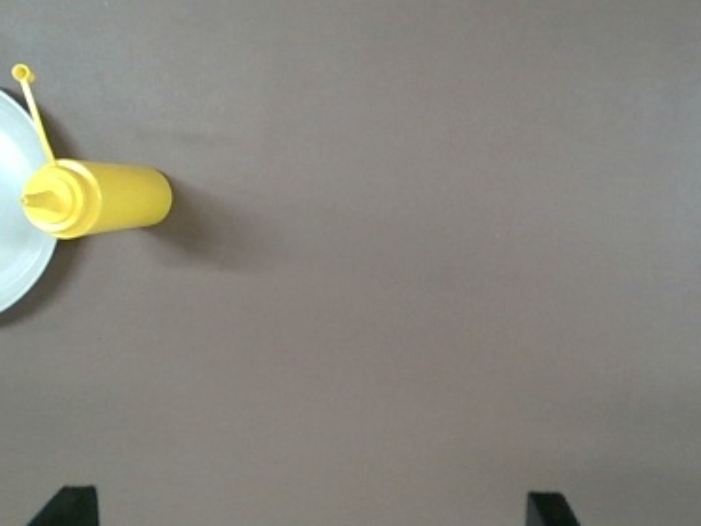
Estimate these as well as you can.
**Estimate the distance that separates the spot at pixel [424, 31] and the spot at pixel [117, 285].
A) 31.1 cm
B) 43.7 cm**
A

**Camera-to-spot at pixel [277, 340] range?
A) 84.8 cm
B) 39.0 cm
C) 125.0 cm
D) 57.5 cm**
D

**I need the actual distance from the spot at pixel [14, 25] to the spot at pixel [396, 438], not the on-screen one.
A) 22.2 cm
B) 11.1 cm
C) 5.6 cm
D) 44.3 cm**
D

**What depth does the camera see the spot at pixel [668, 29] at?
A) 12.2 cm
B) 111.8 cm
C) 25.6 cm
D) 53.4 cm**
D

**i need the depth for the spot at pixel [424, 31]
A) 108.8 cm
B) 27.6 cm
C) 13.9 cm
D) 54.8 cm**
D

**What's the camera depth reading for the spot at pixel [396, 438]?
A) 235.9 cm
B) 57.4 cm
C) 116.4 cm**
B

**how far the spot at pixel [270, 159] from the spot at pixel [668, 29]
A) 6.3 cm
B) 18.5 cm
C) 10.8 cm
D) 31.6 cm**
D

**Depth estimate for the spot at pixel [117, 285], please.
A) 38.2 cm
B) 25.0 cm
C) 58.3 cm
D) 89.0 cm**
C

